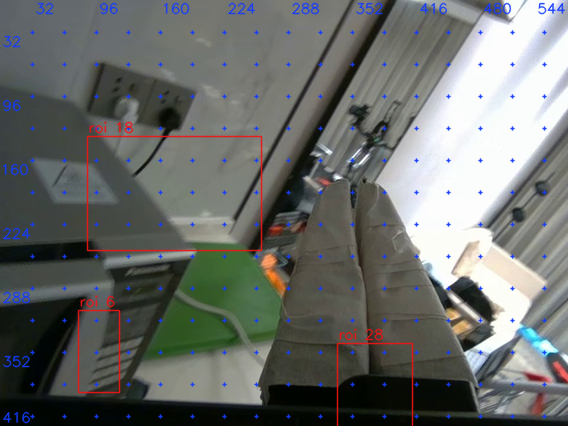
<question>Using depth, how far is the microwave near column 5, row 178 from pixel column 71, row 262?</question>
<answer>That's roughly 13 centimetres.</answer>
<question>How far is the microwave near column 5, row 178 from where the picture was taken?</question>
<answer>Roughly 39 centimetres.</answer>
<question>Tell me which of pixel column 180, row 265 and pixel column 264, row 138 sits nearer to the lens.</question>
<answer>It looks like pixel column 180, row 265 is nearer.</answer>
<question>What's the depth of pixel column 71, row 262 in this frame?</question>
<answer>About 33 centimetres.</answer>
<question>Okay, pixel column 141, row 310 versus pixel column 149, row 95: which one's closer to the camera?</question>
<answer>Pixel column 141, row 310 is in front.</answer>
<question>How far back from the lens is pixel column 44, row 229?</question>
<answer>About 35 centimetres.</answer>
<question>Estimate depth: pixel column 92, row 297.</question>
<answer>About 32 centimetres.</answer>
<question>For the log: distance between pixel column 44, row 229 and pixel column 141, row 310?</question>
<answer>Roughly 12 centimetres in a straight line.</answer>
